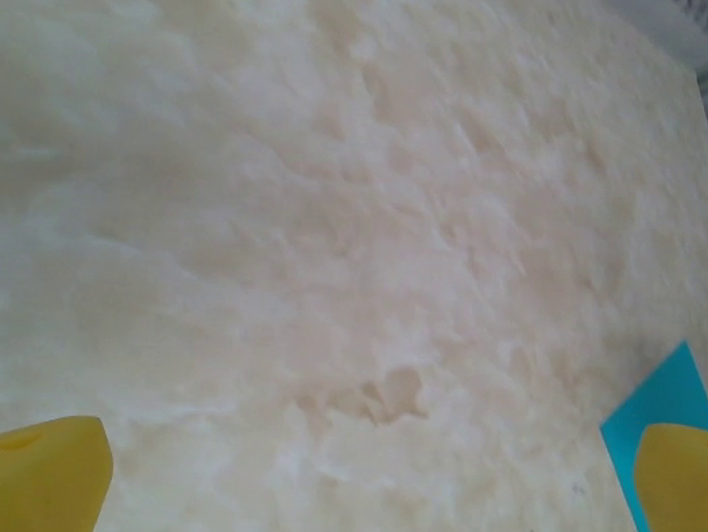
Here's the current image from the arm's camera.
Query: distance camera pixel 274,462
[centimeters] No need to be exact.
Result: 23 centimeters or so.
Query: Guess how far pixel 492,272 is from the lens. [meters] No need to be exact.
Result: Roughly 0.34 meters from the viewpoint.
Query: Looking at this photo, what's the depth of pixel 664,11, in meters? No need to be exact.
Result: 0.63 meters, roughly.
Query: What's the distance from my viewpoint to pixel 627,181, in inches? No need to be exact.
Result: I'd estimate 20 inches.
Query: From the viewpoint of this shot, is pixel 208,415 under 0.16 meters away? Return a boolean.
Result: False
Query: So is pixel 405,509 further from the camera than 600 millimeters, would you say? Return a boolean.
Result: False
